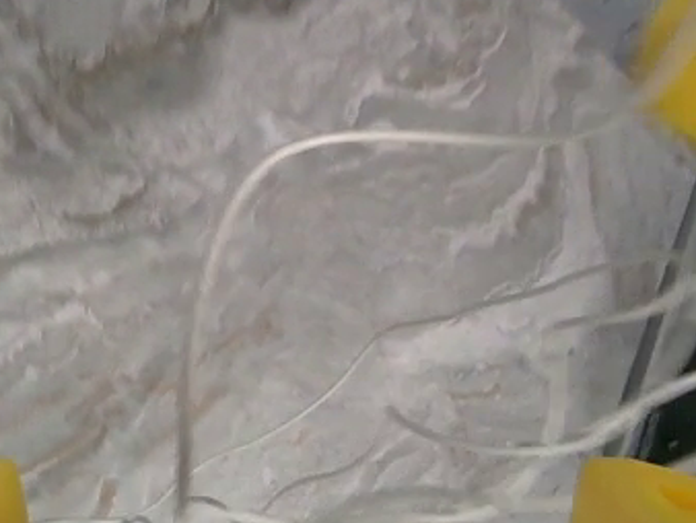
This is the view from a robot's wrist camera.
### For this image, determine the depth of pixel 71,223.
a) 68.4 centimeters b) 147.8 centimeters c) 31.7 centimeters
c

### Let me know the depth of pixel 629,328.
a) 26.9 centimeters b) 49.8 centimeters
b

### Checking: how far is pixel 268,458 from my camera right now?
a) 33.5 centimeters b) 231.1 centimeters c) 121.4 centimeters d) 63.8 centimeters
a

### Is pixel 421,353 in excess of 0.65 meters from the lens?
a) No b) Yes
a

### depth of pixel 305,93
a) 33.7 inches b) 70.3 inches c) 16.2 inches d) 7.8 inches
c

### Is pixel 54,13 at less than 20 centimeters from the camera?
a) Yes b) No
b

